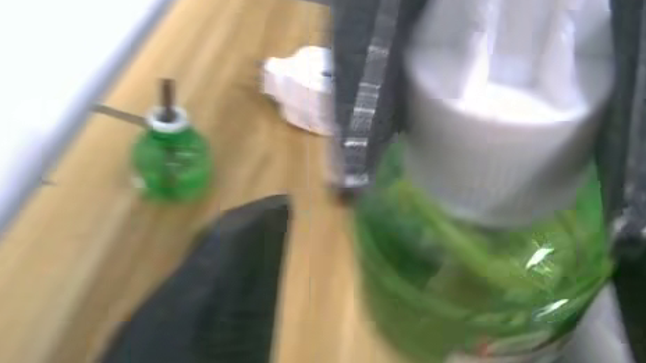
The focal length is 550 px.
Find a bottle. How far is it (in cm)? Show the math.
Location: (170, 157)
Edge pixels: (171, 82), (171, 200)
Span in pixels = 200 - 82 = 118 px
Real span ~ 7.1 cm
Distance from the camera = focal length * real span / span in pixels = 550 * 7.1 / 118 = 33.1 cm
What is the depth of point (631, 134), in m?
0.062
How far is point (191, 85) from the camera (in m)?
0.415
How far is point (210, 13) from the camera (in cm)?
49.3
